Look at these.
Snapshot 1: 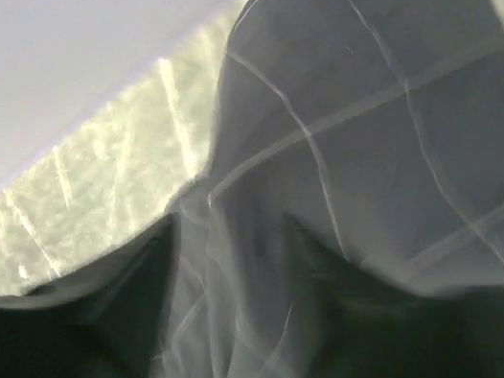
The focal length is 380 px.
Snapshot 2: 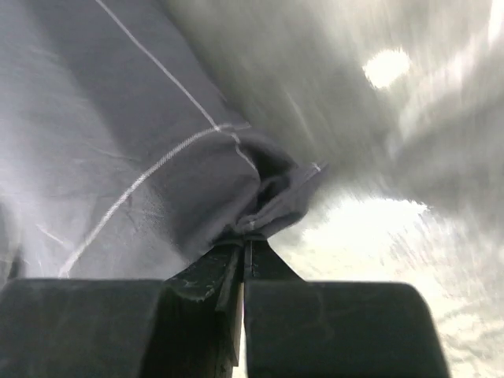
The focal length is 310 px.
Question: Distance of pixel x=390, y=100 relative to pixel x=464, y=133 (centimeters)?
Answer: 3.0cm.

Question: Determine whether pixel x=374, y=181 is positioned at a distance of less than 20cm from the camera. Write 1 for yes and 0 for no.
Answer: 1

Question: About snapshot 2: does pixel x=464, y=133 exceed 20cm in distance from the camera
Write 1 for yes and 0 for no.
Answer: 0

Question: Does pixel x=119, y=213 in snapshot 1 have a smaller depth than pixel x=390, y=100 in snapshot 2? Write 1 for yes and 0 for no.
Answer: 0

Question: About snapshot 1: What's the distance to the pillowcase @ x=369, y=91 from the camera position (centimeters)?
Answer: 24.7cm.

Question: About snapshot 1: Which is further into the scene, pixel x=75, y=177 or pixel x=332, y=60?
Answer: Pixel x=75, y=177.

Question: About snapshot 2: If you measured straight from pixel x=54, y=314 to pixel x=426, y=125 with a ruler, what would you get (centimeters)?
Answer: 13.0cm.

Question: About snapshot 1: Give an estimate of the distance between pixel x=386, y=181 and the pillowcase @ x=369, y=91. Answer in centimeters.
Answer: 6.0cm.

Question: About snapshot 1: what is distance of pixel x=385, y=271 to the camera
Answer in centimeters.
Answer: 25.0cm.

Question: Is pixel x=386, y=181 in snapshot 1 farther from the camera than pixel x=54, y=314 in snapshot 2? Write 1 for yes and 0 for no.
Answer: 1

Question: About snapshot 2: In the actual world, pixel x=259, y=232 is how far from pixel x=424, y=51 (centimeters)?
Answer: 9.1cm.

